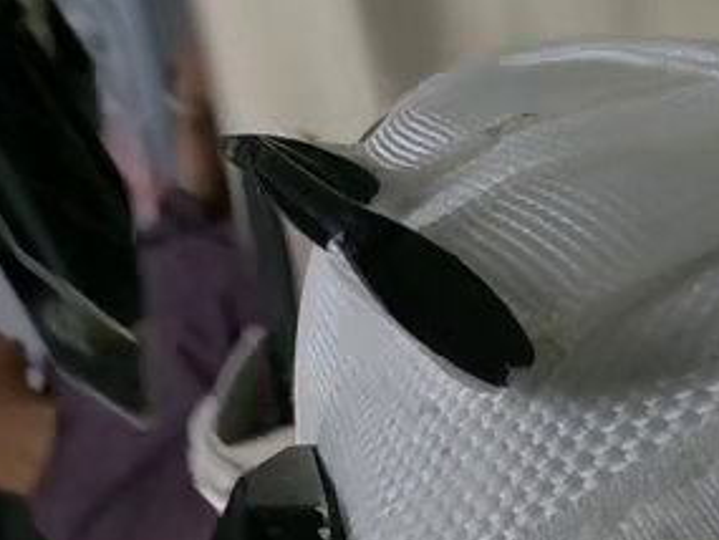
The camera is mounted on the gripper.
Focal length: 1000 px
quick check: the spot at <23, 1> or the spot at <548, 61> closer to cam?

the spot at <548, 61>

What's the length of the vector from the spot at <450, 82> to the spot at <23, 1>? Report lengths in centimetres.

12.5 cm

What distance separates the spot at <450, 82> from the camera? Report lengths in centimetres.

13.3 cm

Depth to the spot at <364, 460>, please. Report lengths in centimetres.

7.1 cm

